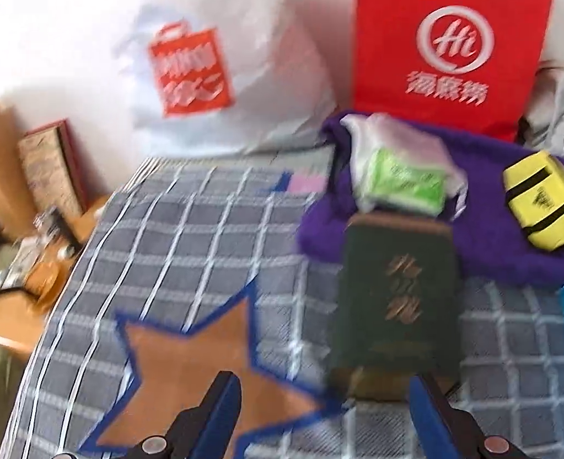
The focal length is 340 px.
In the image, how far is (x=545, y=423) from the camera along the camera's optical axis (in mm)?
164

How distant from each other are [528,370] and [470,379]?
0.06 m

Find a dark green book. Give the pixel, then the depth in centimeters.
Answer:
(397,306), 18.5 centimeters

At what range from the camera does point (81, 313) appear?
0.27m

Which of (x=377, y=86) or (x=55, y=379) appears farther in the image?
(x=377, y=86)

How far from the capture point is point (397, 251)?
0.21m

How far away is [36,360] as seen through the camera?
23.0 centimetres

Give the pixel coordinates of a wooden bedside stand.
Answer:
[17,321]

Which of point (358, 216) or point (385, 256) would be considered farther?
point (358, 216)

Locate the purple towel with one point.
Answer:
(496,246)

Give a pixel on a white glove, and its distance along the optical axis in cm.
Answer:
[402, 179], 28.7 cm

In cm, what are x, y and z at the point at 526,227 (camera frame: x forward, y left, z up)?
(28.9, -25.3, 1.3)

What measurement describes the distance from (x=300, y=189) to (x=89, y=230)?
19.64 inches

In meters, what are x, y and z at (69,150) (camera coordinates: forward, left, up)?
(0.609, 0.454, 0.188)

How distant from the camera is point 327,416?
0.20m

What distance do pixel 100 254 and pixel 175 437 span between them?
0.962ft

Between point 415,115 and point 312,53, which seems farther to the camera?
point 415,115

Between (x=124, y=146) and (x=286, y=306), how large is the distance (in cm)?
54.1

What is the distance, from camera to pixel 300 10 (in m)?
0.41

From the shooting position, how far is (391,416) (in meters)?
0.19

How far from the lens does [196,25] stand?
0.885 ft

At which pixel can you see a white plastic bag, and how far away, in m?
(220,47), 0.284 m

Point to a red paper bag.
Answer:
[452, 36]
